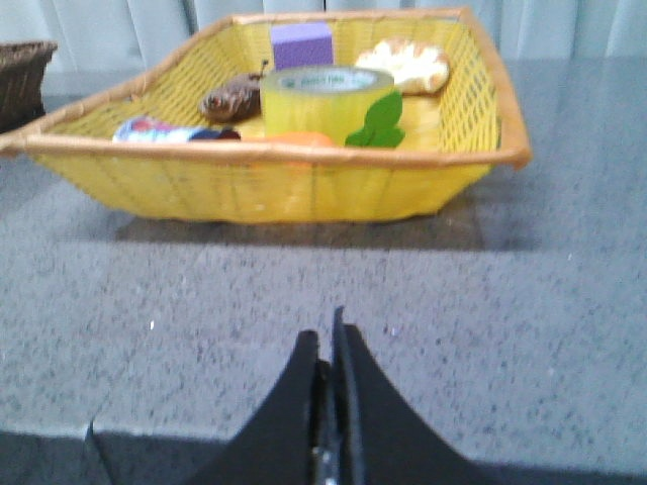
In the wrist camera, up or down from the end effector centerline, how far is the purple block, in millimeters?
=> up by 70 mm
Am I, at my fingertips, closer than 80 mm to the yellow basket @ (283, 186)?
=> no
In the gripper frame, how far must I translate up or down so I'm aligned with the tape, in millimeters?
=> up by 31 mm
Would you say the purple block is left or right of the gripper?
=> left
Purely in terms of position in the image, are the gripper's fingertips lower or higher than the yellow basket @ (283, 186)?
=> lower
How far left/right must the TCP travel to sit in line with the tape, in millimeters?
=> left by 1 mm
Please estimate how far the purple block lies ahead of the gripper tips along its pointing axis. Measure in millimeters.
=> roughly 425 mm
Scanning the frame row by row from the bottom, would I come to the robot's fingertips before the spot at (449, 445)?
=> no
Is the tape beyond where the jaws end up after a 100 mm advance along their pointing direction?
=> yes
